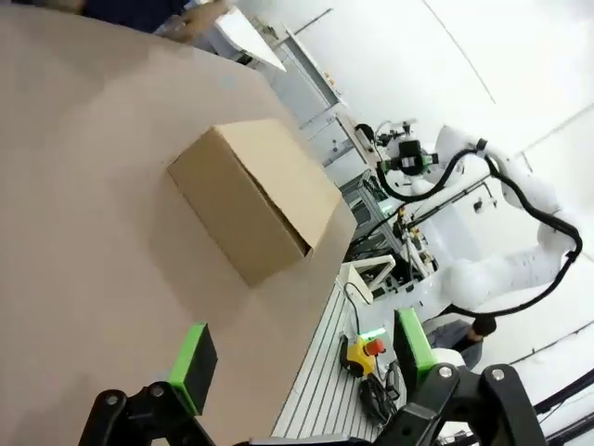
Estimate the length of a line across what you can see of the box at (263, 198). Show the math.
True span ~ 18.0 cm
Edge pixels: (210, 128), (306, 254)
Span in pixels = sqrt((306 - 210)**2 + (254 - 128)**2) = 158 px
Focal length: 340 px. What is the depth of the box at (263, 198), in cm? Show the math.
Distance from the camera = focal length * true span / span in pixels = 340 * 18.0 / 158 = 38.7 cm
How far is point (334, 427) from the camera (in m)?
0.62
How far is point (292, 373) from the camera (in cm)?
39.2
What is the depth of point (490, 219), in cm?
267.7
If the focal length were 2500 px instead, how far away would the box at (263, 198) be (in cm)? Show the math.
Distance from the camera = focal length * true span / span in pixels = 2500 * 18.0 / 158 = 284.8 cm
